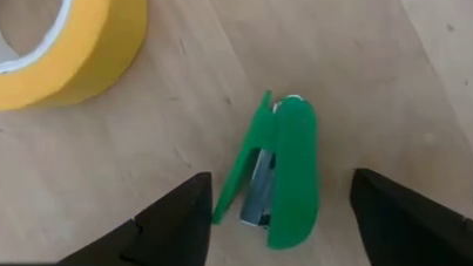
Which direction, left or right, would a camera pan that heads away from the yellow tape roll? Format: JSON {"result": "right"}
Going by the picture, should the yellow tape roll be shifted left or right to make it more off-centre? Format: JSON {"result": "left"}
